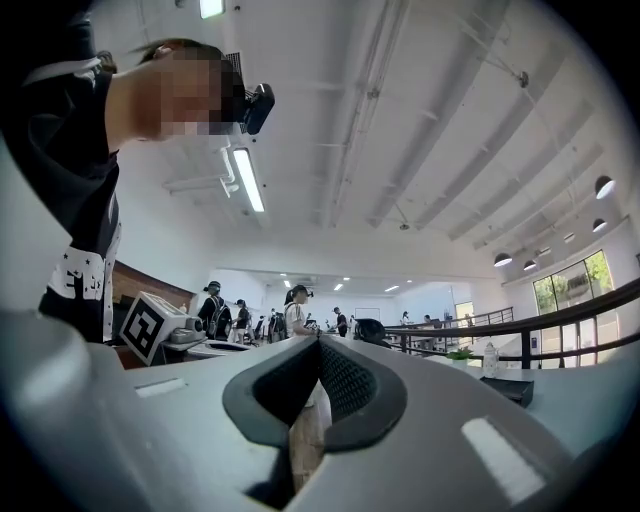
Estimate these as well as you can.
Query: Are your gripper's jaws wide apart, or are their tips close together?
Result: Tips close together
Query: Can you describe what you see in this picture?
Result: A wide fisheye view past a dark-tipped gripper shows a person with a blurred face and a head-mounted device on the left, with more people standing in a bright white room behind.
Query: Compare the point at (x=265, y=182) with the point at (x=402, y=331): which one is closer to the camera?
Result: The point at (x=402, y=331).
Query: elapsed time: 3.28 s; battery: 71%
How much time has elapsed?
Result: 3.28 s
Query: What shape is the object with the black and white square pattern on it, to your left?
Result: Cube-shaped
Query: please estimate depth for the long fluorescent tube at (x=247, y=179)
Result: 1.92 metres.
